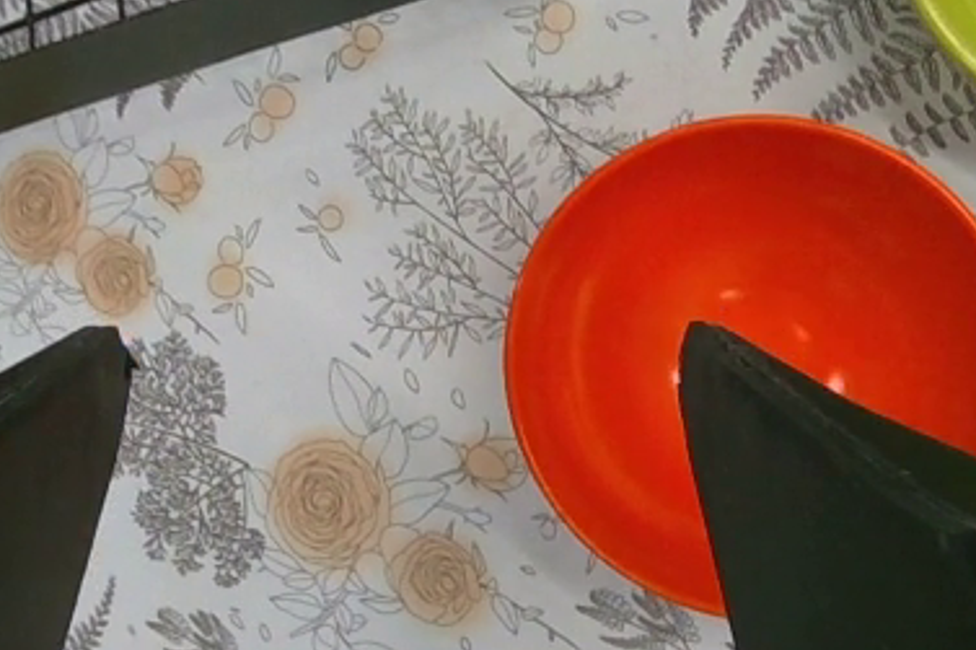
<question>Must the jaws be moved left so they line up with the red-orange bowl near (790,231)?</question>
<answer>no</answer>
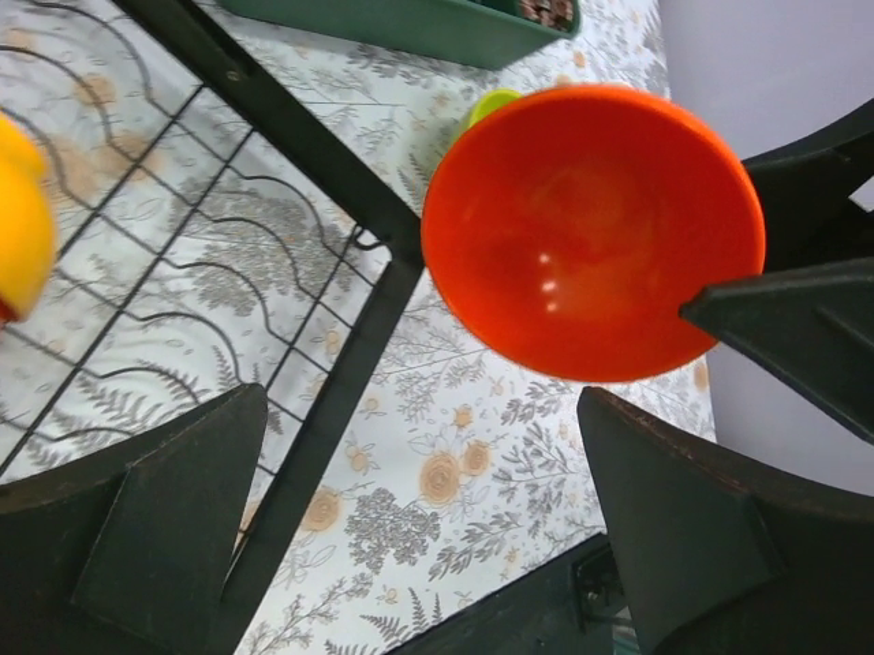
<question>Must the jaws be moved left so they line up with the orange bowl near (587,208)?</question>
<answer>no</answer>
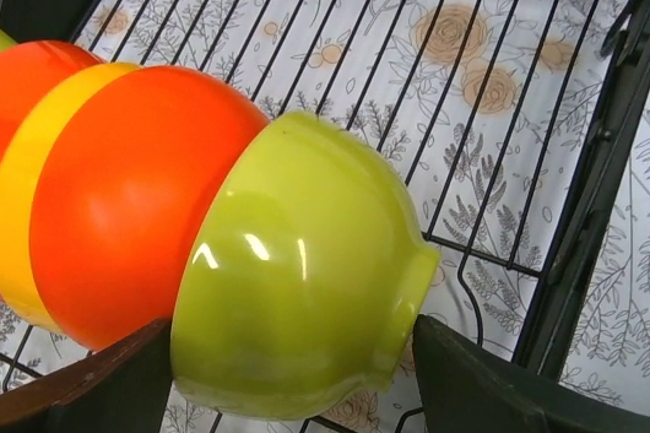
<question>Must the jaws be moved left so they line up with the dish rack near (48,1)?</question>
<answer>yes</answer>
